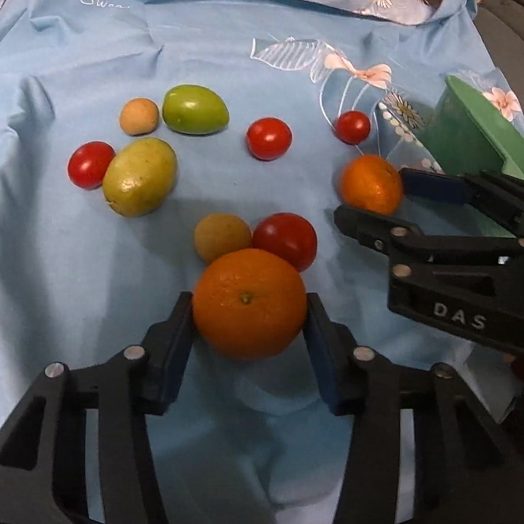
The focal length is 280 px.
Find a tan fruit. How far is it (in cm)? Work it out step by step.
Pixel: (222, 236)
Edges: (194, 246), (246, 223)
Size in the image = √((246 − 194)² + (246 − 223)²) = 57 px
Physical size ≈ 2.7 cm
Depth = focal length × physical size / size in the image = 280 × 2.7 / 57 = 13.3 cm
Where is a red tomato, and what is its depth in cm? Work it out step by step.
Pixel: (285, 240)
Edges: (260, 222), (316, 253)
Size in the image = √((316 − 260)² + (253 − 222)²) = 64 px
Physical size ≈ 3.1 cm
Depth = focal length × physical size / size in the image = 280 × 3.1 / 64 = 13.6 cm
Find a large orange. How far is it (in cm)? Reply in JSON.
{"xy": [249, 302], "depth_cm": 9.3}
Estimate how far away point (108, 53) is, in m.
0.17
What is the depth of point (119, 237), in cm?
13.1
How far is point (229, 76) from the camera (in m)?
0.21
